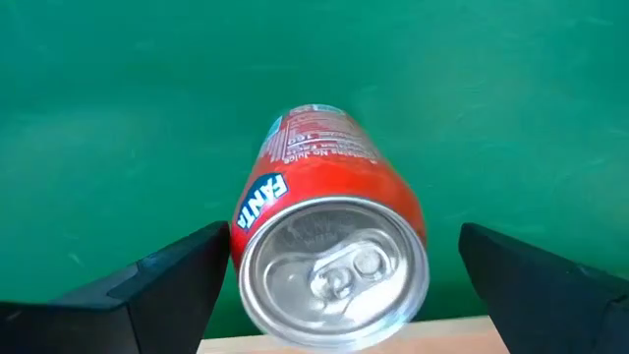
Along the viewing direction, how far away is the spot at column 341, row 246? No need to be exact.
Close to 9 centimeters.
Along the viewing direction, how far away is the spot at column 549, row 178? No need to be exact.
Close to 23 centimeters.
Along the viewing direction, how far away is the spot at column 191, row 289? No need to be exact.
Close to 8 centimeters.
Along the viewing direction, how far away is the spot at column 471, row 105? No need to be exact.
Close to 20 centimeters.
